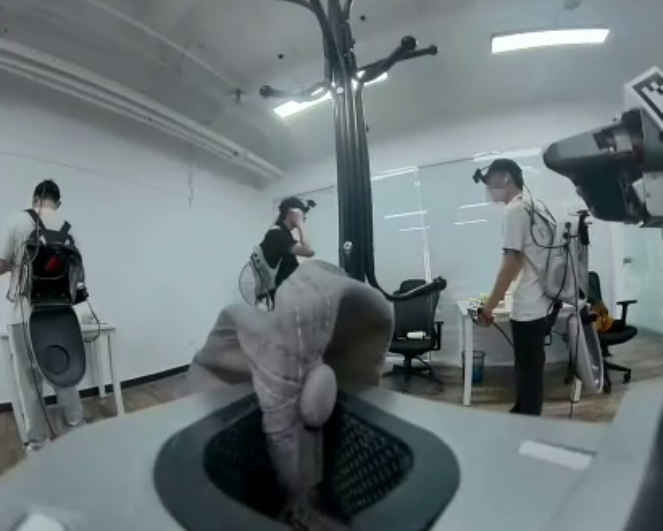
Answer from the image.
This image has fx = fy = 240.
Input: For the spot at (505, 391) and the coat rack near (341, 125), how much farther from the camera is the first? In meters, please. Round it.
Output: 1.5 m
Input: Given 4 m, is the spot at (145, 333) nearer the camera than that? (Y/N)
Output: Y
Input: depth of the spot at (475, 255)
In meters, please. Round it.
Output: 2.7 m
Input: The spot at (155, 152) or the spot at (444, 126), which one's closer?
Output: the spot at (155, 152)
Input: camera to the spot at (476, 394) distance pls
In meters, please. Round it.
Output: 1.9 m
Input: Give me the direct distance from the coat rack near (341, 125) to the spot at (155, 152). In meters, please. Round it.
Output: 3.0 m
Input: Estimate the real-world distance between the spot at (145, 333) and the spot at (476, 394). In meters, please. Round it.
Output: 3.3 m
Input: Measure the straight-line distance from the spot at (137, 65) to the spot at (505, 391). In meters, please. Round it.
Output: 5.0 m
